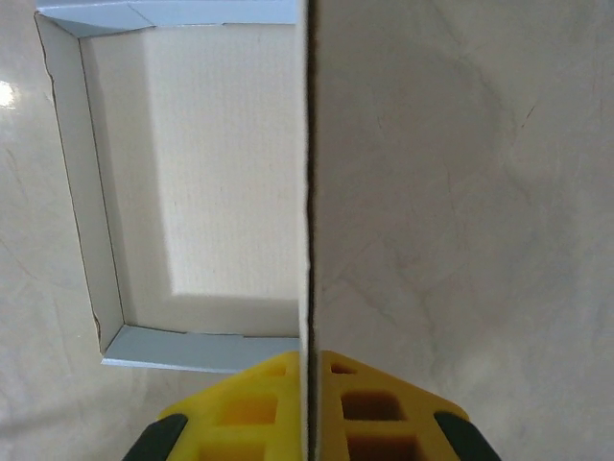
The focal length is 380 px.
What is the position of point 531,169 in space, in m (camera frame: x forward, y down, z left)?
(0.283, -0.047, -0.173)

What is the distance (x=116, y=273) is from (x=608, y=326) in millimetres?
403

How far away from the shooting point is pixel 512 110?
27.2 centimetres

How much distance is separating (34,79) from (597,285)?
44.2 centimetres

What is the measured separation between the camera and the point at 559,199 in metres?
0.292

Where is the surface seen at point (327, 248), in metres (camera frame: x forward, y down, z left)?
(0.274, 0.012, -0.018)

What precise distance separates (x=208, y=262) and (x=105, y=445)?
16.5cm

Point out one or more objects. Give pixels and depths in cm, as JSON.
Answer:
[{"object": "paper box", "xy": [222, 192], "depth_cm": 25.0}]

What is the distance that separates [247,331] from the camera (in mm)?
274

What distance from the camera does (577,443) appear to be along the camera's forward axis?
34.7 centimetres

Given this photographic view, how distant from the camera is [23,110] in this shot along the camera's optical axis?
22.9cm

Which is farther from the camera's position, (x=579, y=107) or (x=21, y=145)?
(x=579, y=107)

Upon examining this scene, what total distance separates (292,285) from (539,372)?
0.236 m

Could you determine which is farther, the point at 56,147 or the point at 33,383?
the point at 33,383

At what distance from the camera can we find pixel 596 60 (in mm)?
273

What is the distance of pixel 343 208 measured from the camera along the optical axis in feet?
0.885

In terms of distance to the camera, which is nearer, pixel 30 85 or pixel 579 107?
pixel 30 85

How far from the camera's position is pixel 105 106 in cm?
23.3
